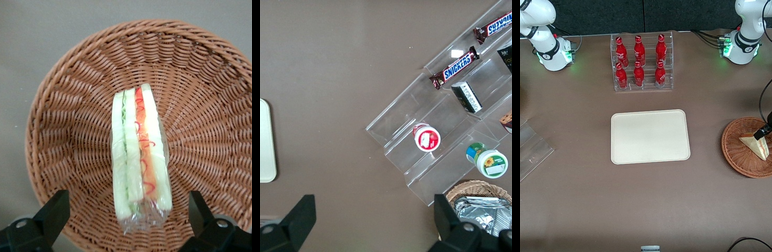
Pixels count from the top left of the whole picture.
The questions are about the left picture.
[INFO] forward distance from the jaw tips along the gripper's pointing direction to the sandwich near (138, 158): 1.8 cm
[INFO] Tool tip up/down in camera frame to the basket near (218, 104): up
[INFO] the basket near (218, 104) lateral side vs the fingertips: right
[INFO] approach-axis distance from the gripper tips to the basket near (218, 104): 11.6 cm
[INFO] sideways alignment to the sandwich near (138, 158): 0.6 cm to the right
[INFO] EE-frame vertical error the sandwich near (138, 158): 2.4 cm up
